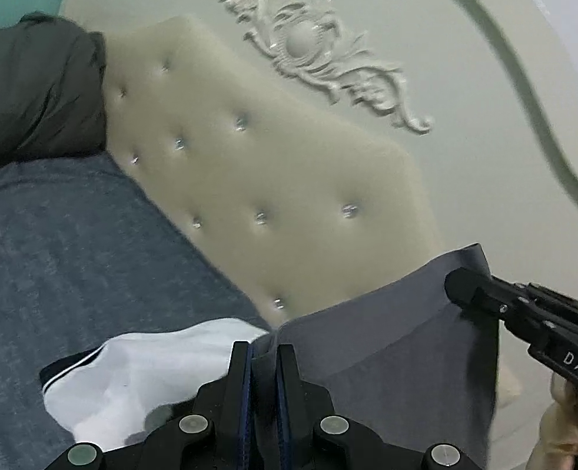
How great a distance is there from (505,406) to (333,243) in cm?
34.8

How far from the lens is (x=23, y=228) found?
1.543 ft

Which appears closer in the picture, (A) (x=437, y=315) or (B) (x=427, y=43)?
(A) (x=437, y=315)

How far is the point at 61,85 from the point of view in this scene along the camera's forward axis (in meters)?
0.504

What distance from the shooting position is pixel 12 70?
43.7 centimetres

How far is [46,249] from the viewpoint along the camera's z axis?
0.469 meters

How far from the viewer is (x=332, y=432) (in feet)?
0.263

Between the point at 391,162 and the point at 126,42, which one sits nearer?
the point at 391,162

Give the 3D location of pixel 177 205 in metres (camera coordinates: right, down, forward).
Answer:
(-0.193, -0.053, 0.609)

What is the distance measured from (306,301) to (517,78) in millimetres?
408

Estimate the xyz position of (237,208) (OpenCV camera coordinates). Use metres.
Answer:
(-0.077, -0.040, 0.539)

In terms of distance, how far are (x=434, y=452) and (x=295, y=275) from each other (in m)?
0.448

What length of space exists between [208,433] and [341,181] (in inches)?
15.59

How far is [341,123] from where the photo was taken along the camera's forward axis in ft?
1.409

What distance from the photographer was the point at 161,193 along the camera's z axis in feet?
2.048

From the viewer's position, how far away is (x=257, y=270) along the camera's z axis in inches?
21.80

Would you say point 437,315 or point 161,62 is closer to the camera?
point 437,315

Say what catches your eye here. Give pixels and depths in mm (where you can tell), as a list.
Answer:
- white cloth [142, 379]: 318 mm
- stretched grey garment [384, 344]
- headboard [289, 173]: 478 mm
